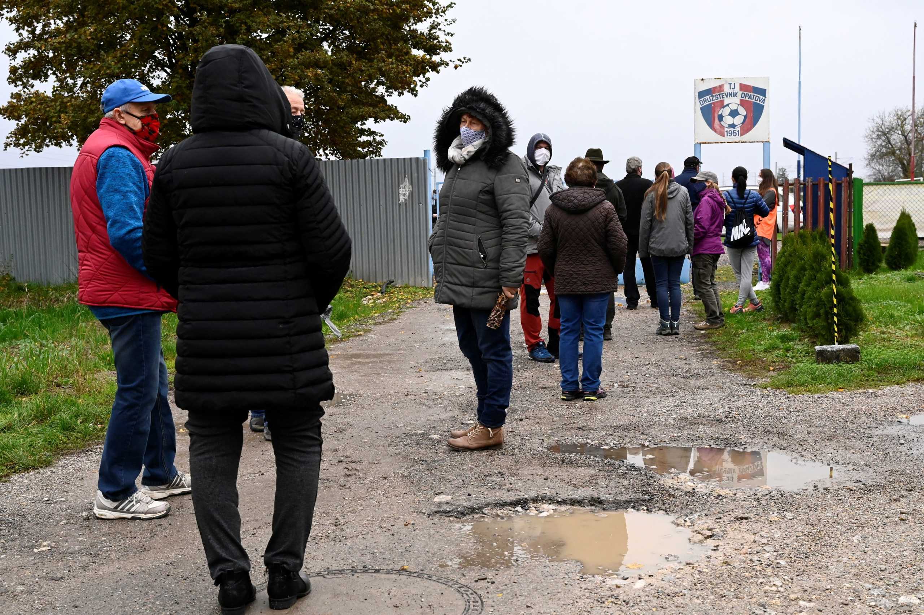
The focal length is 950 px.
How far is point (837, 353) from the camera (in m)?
7.883
